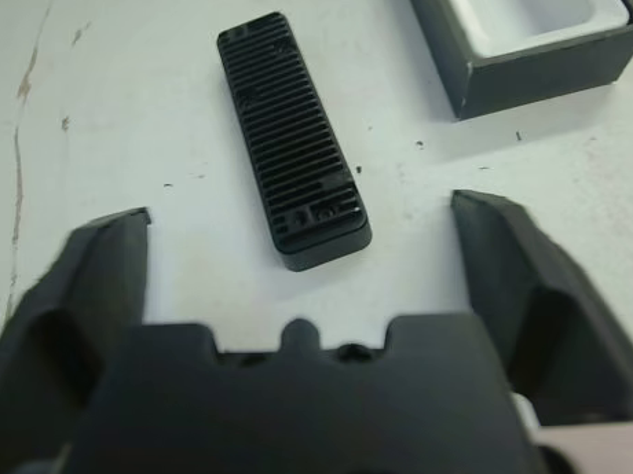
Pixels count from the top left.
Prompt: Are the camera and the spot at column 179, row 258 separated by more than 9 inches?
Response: No

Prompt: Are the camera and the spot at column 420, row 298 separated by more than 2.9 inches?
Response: Yes

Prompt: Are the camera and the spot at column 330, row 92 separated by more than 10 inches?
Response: No

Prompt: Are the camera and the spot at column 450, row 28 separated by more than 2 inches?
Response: Yes

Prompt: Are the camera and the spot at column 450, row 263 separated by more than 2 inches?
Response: Yes

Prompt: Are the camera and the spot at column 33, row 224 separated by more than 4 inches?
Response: Yes

